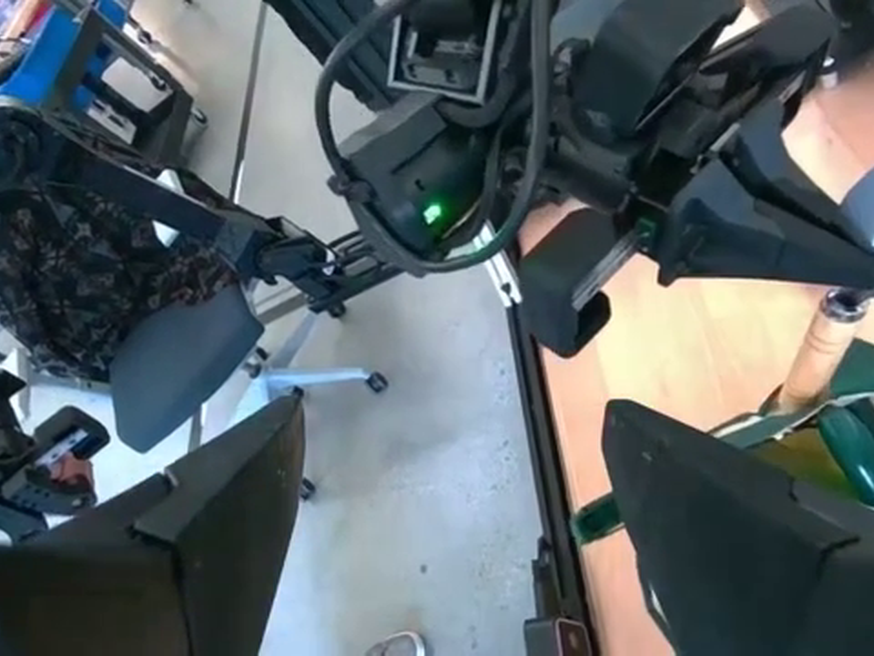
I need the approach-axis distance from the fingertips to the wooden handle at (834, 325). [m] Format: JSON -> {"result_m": 0.138}
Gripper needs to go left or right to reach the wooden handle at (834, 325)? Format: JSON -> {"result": "right"}
